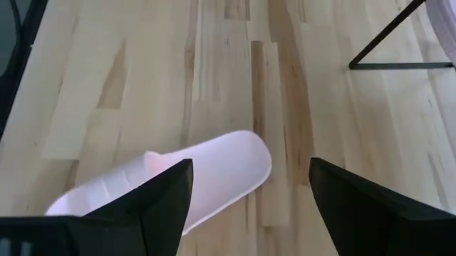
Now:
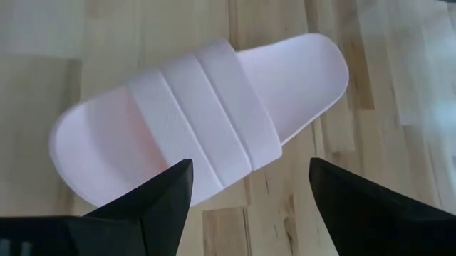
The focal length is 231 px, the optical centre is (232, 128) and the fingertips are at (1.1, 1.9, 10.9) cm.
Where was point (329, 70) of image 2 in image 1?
[253, 158]
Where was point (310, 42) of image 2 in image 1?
[238, 138]
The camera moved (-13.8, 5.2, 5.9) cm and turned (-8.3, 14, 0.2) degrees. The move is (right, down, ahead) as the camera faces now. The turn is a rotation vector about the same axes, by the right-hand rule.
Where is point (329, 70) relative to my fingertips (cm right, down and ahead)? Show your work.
Same point in image 1: (253, 158)
Lens distortion: small
With the camera's turn undone = (253, 158) rotated by (8.3, -14, -0.2) degrees = (196, 124)
Disparity in x = 196 - 329 = -133 px
Pixels from centre = 196 - 232 = -36 px
Depth = (focal length * move right - pixels from centre * move ahead) / disparity = (231 * (-13.8) - (-36) * 5.9) / (-133) = (-3187.8 - (-212.4)) / (-133) = -2975.4 / (-133) = 22.4 cm
Right of the camera = (x - centre x) * depth / focal length = (329 - 232) * 22.4 / 231 = 9.4 cm
Down from the camera = (y - centre y) * depth / focal length = (70 - 128) * 22.4 / 231 = -5.6 cm
Offset = (right, down, depth) - fingertips = (9.4, -5.6, 22.4) - (1.1, 1.9, 10.9) = (8.3, -7.5, 11.5) cm
Between the fingers? no
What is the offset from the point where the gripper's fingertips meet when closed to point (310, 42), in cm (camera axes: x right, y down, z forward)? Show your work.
Same point in image 1: (238, 138)
Lens distortion: small
With the camera's turn undone = (238, 138) rotated by (8.3, -14, -0.2) degrees = (181, 104)
Disparity in x = 181 - 310 = -129 px
Pixels from centre = 181 - 232 = -51 px
Depth = (focal length * move right - pixels from centre * move ahead) / disparity = (231 * (-13.8) - (-51) * 5.9) / (-129) = (-3187.8 - (-300.9)) / (-129) = -2886.9 / (-129) = 22.4 cm
Right of the camera: about 7.5 cm
Down from the camera: about -8.5 cm
Offset = (right, down, depth) - fingertips = (7.5, -8.5, 22.4) - (1.1, 1.9, 10.9) = (6.4, -10.4, 11.5) cm
Between the fingers? no
